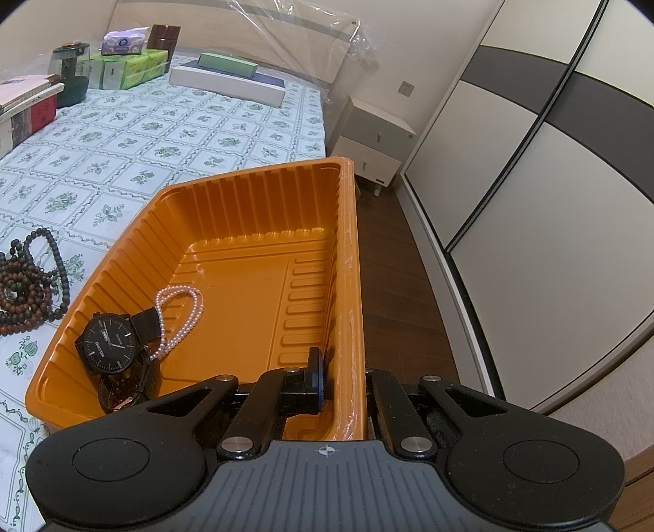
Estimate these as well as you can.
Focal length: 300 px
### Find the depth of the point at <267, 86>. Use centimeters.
73.8 cm

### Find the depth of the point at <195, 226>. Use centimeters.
30.3 cm

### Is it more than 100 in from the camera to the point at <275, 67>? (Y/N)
N

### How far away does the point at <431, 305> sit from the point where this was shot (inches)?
51.9 in

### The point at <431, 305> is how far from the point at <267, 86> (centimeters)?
109.2 cm

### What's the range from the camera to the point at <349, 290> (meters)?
0.138 m

